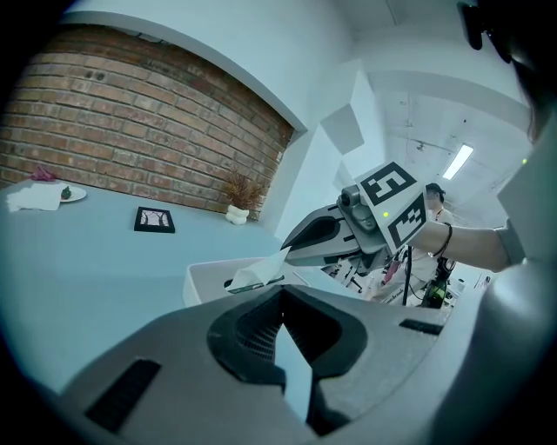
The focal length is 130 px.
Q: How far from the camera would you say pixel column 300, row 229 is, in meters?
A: About 0.20 m from the camera.
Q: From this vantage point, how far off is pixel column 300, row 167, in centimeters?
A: That's 74 cm.
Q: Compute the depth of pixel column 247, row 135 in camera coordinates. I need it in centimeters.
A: Roughly 64 cm from the viewpoint.
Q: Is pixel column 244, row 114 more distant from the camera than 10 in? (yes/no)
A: yes
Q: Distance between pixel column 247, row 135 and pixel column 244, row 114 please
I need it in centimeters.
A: 12 cm or so.
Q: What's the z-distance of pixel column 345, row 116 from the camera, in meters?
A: About 0.64 m.
